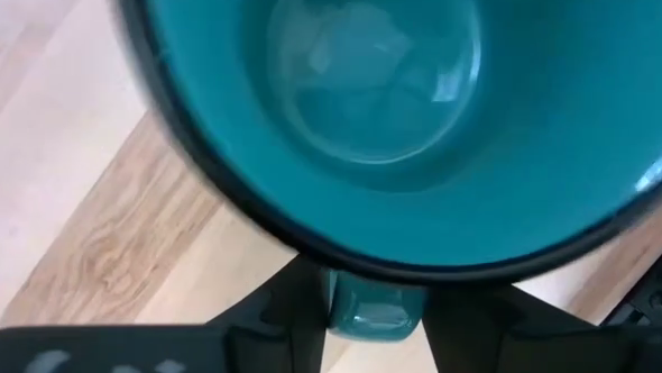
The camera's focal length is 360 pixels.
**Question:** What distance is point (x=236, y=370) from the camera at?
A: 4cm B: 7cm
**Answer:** A

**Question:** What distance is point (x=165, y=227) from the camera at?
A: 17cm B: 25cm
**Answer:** A

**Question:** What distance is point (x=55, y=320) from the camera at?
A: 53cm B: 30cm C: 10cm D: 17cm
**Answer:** D

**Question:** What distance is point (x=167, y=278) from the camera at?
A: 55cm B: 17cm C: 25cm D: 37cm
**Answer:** B

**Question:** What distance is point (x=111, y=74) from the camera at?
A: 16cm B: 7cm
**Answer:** A

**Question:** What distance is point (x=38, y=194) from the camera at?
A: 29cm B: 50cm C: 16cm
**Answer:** C

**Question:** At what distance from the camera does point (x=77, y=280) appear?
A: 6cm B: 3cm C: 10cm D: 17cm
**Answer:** D

